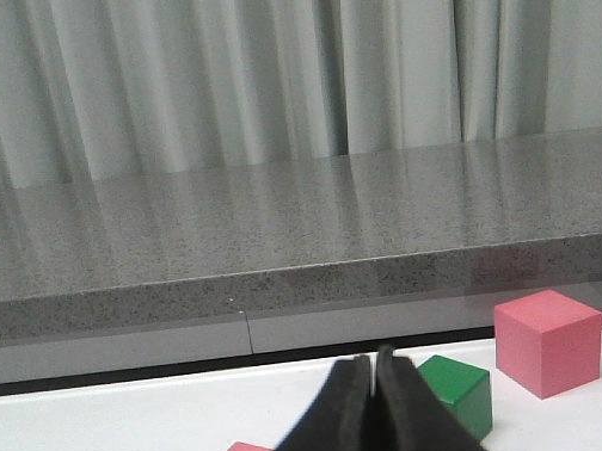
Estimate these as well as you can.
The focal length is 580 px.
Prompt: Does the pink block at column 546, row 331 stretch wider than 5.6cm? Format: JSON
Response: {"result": true}

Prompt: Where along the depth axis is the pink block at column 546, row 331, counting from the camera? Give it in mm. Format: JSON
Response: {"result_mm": 448}

